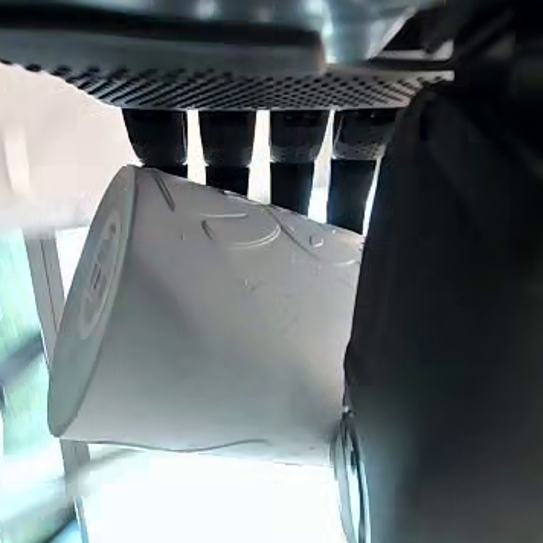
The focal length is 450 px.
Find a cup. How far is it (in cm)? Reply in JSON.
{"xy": [194, 322], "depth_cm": 8.5}
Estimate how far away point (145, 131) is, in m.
0.12
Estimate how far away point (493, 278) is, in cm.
4.7
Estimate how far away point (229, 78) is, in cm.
6.4
